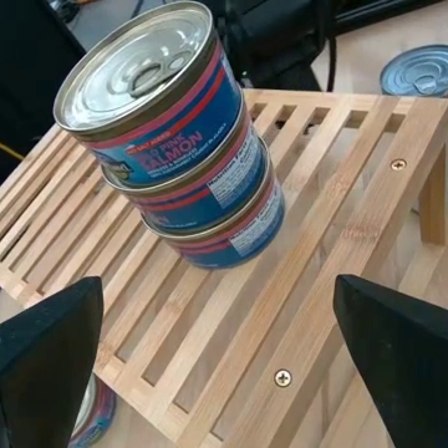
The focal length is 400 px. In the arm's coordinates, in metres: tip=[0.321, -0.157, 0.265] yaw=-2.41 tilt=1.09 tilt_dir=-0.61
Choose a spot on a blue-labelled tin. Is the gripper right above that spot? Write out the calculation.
Blue-labelled tin: at (218, 248)
Where the gripper would land: (298, 407)
Error right in the picture ≈ -0.025 m
Error up in the picture ≈ 0.084 m
Picture right, in the arm's axes = (cos(yaw), sin(yaw)) = (cos(-2.41), sin(-2.41)) = (-0.744, -0.668)
Picture up, in the arm's axes = (-sin(yaw), cos(yaw)) = (0.668, -0.744)
Move = error right * picture right + error up * picture up = -0.025 * (-0.744, -0.668) + 0.084 * (0.668, -0.744) = (0.075, -0.046) m
New position = tip + move = (0.321, -0.157) + (0.075, -0.046) = (0.396, -0.203) m
Distance to move = sqrt(0.075^2 + (-0.046)^2) = 0.088 m
Lined up (within 0.02 m)? 0.088 >= 0.02, so no
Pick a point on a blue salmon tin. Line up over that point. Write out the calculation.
Blue salmon tin: at (148, 97)
Where the gripper would land: (298, 407)
Error right in the picture ≈ -0.018 m
Error up in the picture ≈ 0.090 m
Picture right, in the arm's axes = (cos(yaw), sin(yaw)) = (cos(-2.41), sin(-2.41)) = (-0.744, -0.668)
Picture up, in the arm's axes = (-sin(yaw), cos(yaw)) = (0.668, -0.744)
Move = error right * picture right + error up * picture up = -0.018 * (-0.744, -0.668) + 0.090 * (0.668, -0.744) = (0.074, -0.055) m
New position = tip + move = (0.321, -0.157) + (0.074, -0.055) = (0.395, -0.212) m
Distance to move = sqrt(0.074^2 + (-0.055)^2) = 0.092 m
Already lined up (within 0.02 m)? 0.092 >= 0.02, so no
